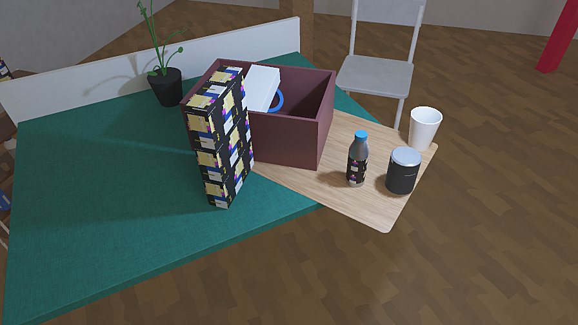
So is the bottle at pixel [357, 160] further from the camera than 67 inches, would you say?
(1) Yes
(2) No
2
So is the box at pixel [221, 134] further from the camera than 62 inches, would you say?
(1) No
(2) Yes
1
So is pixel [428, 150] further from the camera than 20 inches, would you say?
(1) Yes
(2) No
1
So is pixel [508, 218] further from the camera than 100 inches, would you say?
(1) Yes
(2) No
2
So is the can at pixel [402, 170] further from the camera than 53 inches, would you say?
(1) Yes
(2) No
2
